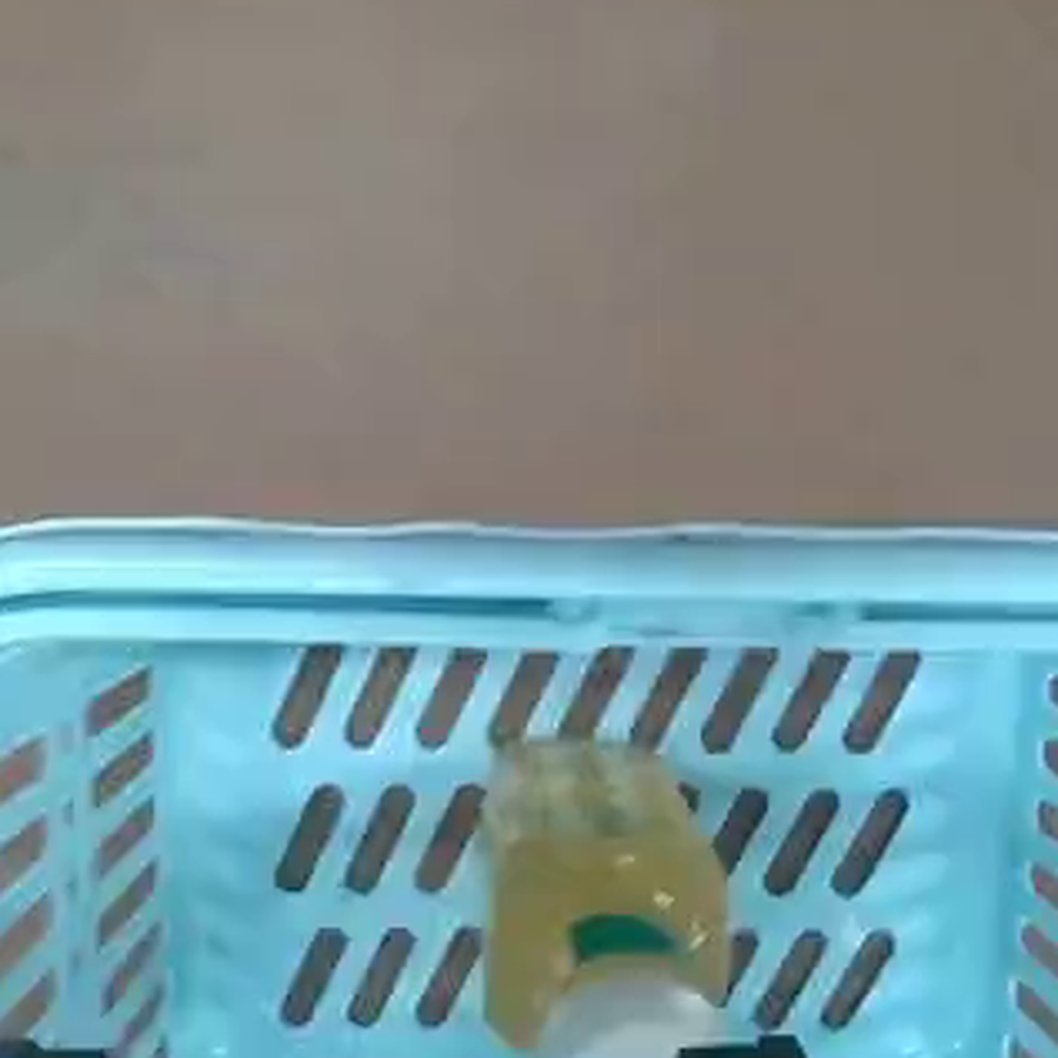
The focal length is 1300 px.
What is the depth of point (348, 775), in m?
0.400
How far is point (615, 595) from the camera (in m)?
0.208
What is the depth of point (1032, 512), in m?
0.386
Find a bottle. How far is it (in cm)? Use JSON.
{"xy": [602, 982], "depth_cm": 26.5}
